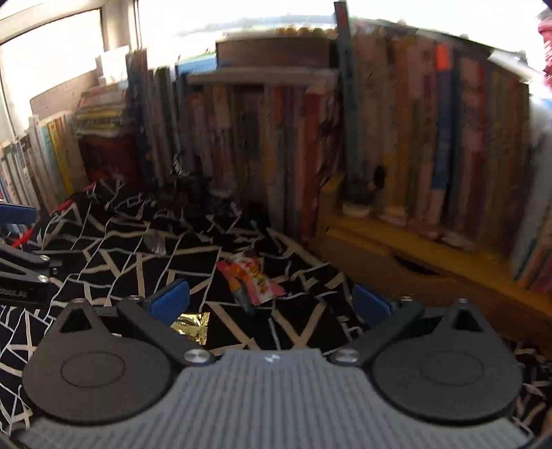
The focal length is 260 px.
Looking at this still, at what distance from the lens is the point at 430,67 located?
0.192 metres

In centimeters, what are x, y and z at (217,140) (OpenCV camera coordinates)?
(-8.2, -11.9, 35.8)

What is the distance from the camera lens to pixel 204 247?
1.226 ft

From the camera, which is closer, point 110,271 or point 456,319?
point 456,319

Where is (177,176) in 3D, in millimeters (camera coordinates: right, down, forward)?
(-161, -77, 409)

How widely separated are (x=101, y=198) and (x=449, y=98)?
571 mm

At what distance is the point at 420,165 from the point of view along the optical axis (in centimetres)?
25.9

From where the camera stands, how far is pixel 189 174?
400 mm

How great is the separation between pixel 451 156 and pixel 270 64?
0.769 feet

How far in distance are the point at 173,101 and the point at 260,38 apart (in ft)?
0.553

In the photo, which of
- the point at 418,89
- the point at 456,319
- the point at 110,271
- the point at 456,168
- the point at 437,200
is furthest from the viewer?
the point at 110,271

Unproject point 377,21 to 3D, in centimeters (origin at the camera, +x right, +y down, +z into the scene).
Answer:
(11.1, -21.3, 19.5)

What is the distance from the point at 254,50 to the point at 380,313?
1.001 ft

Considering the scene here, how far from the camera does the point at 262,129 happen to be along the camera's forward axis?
321mm

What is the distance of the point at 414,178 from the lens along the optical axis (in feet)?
0.888

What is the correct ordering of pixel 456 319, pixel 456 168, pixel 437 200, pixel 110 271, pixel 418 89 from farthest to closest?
pixel 110 271 → pixel 437 200 → pixel 456 168 → pixel 418 89 → pixel 456 319

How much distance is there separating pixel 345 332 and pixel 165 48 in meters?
0.472

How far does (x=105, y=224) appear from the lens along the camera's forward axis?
41.1cm

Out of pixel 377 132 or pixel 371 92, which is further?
pixel 377 132

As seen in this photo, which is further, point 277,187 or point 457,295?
point 277,187

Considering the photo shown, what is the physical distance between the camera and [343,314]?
0.279m

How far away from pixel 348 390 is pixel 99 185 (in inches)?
21.36

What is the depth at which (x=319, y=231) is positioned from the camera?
0.321 meters
